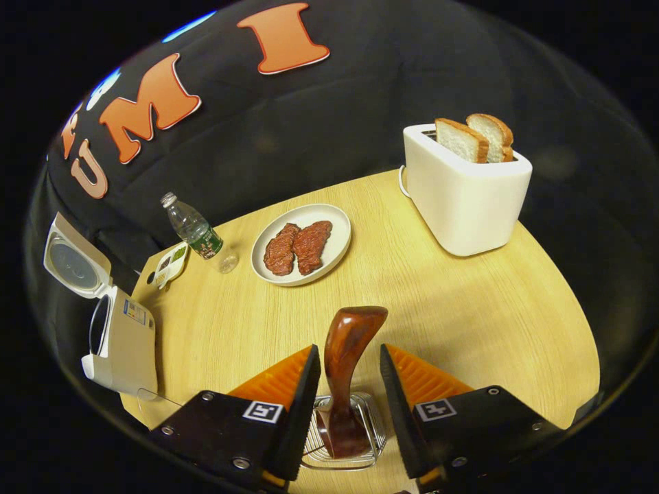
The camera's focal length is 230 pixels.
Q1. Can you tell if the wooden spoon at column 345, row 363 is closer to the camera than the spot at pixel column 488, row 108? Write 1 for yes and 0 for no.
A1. 1

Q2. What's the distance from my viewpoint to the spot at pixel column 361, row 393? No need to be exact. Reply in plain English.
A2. Somewhere near 19 cm.

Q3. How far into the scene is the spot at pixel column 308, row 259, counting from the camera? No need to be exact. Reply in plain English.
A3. About 36 cm.

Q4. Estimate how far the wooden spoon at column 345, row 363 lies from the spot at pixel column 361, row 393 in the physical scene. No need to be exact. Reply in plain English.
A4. Looks like 14 cm.

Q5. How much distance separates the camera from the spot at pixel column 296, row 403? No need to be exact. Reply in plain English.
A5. Roughly 8 cm.

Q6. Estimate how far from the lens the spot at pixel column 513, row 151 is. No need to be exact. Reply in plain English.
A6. Close to 17 cm.

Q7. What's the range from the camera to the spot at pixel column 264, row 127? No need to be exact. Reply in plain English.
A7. 44 cm.

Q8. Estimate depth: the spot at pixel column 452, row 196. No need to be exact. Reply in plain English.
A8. Its depth is about 22 cm.

